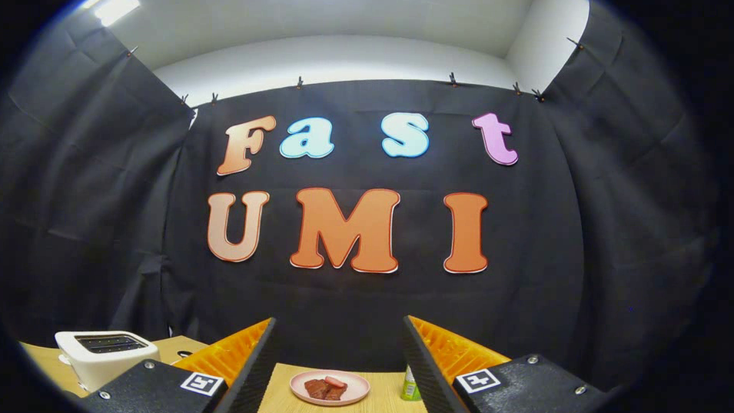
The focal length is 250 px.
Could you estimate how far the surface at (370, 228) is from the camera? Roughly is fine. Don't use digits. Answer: Eighty-six centimetres
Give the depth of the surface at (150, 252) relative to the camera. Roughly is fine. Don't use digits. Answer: Eighty-three centimetres
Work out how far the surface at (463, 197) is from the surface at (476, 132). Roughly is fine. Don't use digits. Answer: Thirty-seven centimetres
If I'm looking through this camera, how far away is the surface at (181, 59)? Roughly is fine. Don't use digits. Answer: One hundred seventy-three centimetres
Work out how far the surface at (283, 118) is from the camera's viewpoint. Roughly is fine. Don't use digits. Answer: One hundred thirteen centimetres
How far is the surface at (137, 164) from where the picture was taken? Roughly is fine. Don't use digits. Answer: Eighty-one centimetres
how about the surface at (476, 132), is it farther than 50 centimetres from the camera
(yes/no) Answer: Yes
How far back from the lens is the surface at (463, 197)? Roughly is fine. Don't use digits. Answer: Eighty-nine centimetres
